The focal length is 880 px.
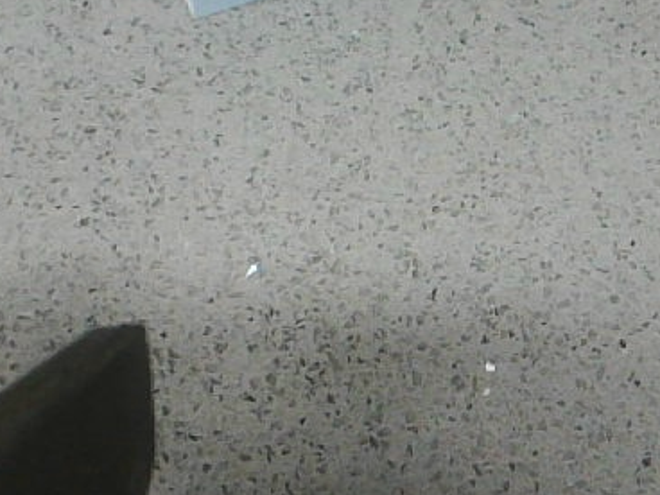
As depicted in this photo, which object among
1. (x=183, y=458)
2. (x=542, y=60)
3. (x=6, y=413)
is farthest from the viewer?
(x=542, y=60)

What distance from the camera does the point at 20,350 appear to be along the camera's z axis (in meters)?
0.25

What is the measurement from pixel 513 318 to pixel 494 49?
0.09 meters

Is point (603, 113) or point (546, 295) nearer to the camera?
point (546, 295)

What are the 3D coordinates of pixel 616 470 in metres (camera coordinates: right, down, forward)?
(0.079, 0.062, 0.244)

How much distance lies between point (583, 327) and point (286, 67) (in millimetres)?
125

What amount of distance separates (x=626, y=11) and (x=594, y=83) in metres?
0.03

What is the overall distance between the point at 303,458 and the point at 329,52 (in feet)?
0.42

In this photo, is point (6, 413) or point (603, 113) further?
point (603, 113)

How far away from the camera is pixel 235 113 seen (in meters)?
0.28

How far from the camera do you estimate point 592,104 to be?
283mm

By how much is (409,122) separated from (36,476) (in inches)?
8.22

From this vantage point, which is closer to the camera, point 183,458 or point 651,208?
point 183,458

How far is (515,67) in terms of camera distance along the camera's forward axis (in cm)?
28.8

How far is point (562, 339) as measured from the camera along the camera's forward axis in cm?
25.6

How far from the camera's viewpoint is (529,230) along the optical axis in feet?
0.88

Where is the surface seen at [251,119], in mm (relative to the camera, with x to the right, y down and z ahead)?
(-25, -40, 279)

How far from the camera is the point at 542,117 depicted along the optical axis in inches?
11.07

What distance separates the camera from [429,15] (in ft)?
0.96

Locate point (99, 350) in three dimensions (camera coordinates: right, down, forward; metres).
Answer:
(-0.026, 0.011, 0.104)

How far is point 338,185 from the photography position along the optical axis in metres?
0.27

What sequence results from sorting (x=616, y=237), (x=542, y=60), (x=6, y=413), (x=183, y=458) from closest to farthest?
(x=6, y=413), (x=183, y=458), (x=616, y=237), (x=542, y=60)

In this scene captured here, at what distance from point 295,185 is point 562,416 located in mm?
104
